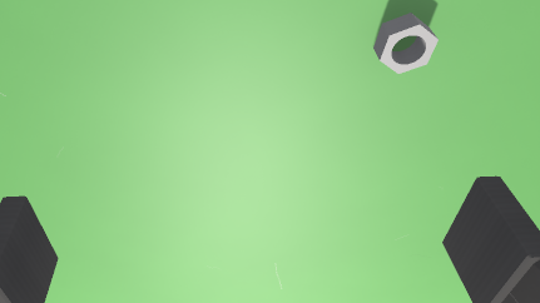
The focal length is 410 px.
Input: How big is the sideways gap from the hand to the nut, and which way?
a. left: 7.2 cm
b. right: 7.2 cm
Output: b. right: 7.2 cm
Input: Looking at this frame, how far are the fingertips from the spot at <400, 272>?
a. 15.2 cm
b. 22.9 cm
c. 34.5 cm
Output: b. 22.9 cm
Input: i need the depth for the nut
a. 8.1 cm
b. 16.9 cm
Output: b. 16.9 cm
